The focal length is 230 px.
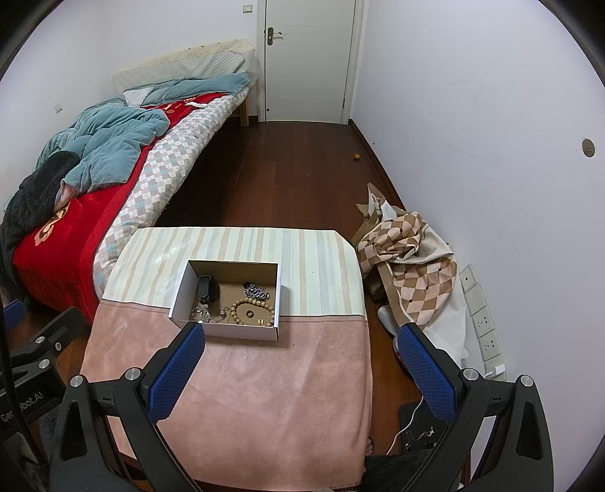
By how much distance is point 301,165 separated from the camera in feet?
5.035

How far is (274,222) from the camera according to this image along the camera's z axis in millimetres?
1184

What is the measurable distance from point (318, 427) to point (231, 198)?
1242 mm

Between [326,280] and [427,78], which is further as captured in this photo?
[427,78]

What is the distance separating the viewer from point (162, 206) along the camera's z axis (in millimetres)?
640

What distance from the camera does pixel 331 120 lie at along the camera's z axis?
208.8 centimetres

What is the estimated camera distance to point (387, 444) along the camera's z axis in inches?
22.37

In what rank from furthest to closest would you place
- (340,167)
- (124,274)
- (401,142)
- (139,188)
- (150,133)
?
1. (340,167)
2. (401,142)
3. (150,133)
4. (139,188)
5. (124,274)

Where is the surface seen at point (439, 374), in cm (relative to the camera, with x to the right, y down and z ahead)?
(5.2, 4.4, 6.9)

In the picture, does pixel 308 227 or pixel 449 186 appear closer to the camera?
pixel 449 186

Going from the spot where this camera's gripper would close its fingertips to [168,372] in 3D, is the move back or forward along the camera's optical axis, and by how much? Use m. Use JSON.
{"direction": "back", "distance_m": 0.059}

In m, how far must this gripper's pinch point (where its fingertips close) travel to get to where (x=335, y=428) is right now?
0.290

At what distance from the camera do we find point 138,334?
0.359 m

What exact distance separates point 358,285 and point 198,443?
42.1 centimetres

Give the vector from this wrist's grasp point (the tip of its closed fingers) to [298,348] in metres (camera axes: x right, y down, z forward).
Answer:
(-0.004, 0.119, 0.249)

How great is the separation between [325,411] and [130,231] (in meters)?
0.635

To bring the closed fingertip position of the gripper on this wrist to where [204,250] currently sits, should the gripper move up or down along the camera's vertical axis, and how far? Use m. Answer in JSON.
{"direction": "up", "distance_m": 0.052}

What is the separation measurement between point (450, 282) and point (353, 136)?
1756 mm

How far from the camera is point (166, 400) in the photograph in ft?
0.212

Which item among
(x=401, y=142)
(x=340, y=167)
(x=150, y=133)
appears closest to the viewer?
(x=150, y=133)

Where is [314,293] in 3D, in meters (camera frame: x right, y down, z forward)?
(0.027, 0.070, 0.444)

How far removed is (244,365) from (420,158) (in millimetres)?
1145

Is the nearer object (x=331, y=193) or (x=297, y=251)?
(x=297, y=251)

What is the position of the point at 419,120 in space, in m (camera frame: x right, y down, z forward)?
(0.593, -0.682, 0.913)

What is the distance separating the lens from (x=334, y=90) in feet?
5.956

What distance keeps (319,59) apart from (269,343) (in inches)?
89.82

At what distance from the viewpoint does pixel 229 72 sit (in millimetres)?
1471
